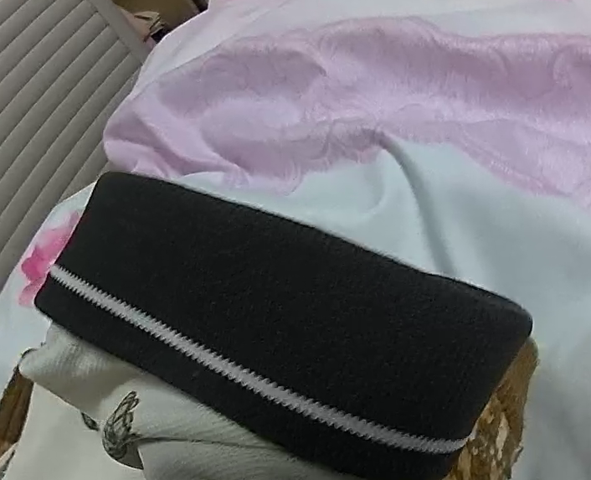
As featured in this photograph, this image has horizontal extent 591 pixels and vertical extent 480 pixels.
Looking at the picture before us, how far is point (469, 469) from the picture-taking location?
111mm

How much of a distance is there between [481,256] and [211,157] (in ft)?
0.51

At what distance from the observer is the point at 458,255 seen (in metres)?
0.17

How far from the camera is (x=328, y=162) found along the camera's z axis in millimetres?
211

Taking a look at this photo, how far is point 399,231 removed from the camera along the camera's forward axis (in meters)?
0.18

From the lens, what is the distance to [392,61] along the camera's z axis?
0.23 m

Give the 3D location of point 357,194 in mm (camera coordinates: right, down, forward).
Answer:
(23, -17, 194)

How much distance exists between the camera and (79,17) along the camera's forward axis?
0.94 meters

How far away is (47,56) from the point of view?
2.906ft

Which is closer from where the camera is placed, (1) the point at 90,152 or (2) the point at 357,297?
(2) the point at 357,297

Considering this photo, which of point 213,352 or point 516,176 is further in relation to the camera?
point 516,176

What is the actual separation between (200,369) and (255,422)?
0.01 meters

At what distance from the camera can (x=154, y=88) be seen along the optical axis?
317 mm

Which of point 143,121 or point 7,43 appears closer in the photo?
point 143,121

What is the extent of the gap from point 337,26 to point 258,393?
0.759 feet

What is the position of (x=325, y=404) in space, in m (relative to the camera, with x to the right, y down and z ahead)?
(0.004, 0.023, 0.071)

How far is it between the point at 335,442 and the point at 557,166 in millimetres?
168

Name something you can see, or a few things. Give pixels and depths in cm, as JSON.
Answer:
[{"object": "black waistband", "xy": [289, 347], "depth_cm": 7.3}]
